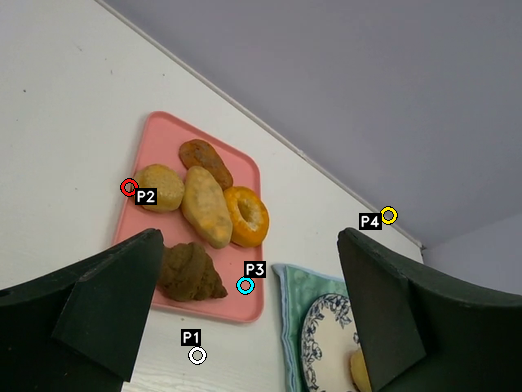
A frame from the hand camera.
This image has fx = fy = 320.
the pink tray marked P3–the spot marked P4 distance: 0.600 m
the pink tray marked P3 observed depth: 0.458 m
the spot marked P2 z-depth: 0.404 m
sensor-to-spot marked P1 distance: 0.367 m
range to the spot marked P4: 0.911 m
